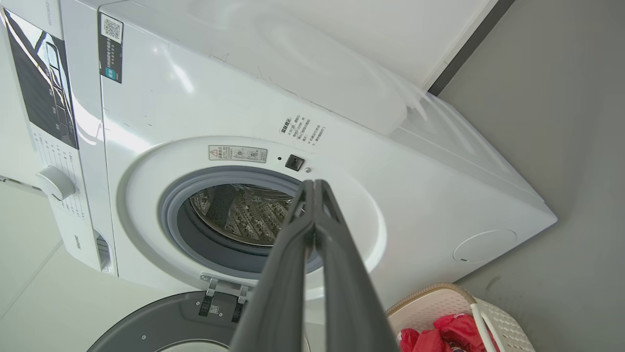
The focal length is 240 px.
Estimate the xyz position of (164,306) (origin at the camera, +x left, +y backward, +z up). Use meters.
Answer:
(0.315, -0.501, -0.287)

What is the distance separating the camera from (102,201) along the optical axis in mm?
388

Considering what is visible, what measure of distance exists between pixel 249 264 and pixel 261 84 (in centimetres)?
45.9

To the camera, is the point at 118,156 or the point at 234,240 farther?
the point at 234,240

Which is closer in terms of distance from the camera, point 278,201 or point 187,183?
point 187,183

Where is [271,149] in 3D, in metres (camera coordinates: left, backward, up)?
(0.055, -0.328, 0.032)

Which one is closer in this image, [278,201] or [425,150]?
[425,150]

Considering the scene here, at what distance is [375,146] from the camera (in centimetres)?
29.9

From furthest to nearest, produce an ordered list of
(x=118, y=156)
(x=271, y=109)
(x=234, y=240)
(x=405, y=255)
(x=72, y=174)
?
(x=234, y=240)
(x=405, y=255)
(x=72, y=174)
(x=118, y=156)
(x=271, y=109)

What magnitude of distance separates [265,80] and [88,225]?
46.0 centimetres

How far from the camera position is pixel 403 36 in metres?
0.738

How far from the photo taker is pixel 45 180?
34.7 centimetres

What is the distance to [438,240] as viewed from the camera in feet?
1.391

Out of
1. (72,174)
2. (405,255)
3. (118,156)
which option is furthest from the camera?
(405,255)

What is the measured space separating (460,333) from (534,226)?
0.245m

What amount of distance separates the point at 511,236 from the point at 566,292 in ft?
0.373

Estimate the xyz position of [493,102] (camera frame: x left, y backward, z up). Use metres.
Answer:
(-0.492, -0.632, 0.190)

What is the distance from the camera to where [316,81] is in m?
0.322

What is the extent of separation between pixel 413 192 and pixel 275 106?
9.05 inches

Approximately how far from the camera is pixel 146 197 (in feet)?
1.292

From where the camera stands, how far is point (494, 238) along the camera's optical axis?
16.62 inches

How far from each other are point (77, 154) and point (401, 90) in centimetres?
64.1

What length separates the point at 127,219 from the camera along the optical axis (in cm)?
42.9
